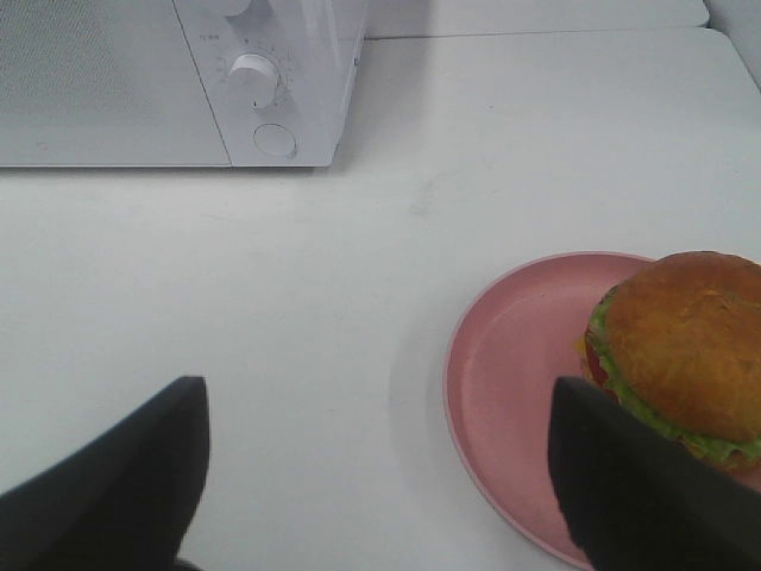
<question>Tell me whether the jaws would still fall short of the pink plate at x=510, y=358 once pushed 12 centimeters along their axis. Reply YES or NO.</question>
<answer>YES</answer>
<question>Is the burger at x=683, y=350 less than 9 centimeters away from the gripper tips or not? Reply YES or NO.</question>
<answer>NO</answer>
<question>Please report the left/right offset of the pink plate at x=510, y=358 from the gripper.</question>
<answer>9.1 centimeters to the right</answer>
